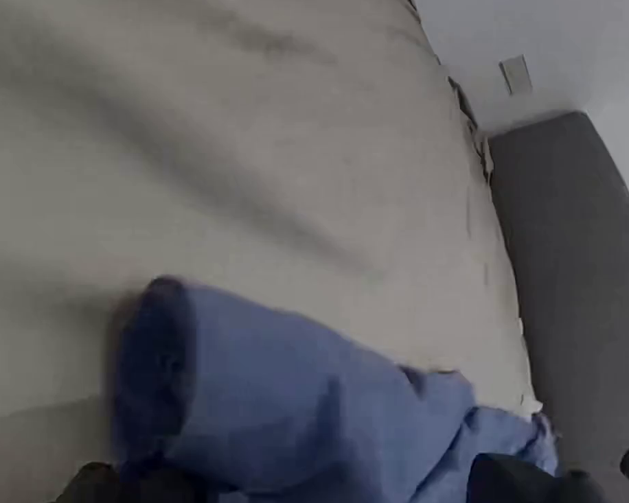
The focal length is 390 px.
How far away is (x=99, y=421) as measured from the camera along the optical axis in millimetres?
97

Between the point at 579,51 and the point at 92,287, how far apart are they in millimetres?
1664

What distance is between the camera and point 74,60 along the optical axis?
117mm

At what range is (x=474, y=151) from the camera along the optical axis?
1.274 meters

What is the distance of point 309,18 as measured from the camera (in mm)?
319

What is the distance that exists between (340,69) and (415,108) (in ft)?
0.938

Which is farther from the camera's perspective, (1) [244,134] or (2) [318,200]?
(2) [318,200]

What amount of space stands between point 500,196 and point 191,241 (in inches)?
57.03

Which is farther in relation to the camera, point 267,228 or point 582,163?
point 582,163

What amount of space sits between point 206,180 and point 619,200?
1.418 m

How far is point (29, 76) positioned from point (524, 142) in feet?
5.493

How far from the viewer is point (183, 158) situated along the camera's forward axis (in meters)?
0.154

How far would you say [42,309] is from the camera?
93 mm

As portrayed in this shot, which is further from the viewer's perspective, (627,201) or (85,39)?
(627,201)

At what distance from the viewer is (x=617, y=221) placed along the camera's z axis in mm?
1036

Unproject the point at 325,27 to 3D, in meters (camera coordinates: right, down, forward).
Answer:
(0.008, -0.224, 0.349)

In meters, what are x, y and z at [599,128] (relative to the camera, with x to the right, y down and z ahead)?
(1.181, -0.550, 1.308)

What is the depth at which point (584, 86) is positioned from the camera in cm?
124.8

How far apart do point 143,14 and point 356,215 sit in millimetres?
192

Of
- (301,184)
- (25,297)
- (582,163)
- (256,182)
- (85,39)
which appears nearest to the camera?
(25,297)

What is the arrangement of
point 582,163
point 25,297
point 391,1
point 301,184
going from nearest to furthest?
point 25,297
point 301,184
point 391,1
point 582,163

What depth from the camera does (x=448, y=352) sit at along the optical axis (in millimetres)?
393

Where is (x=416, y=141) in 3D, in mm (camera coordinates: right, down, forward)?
(140, -155, 518)
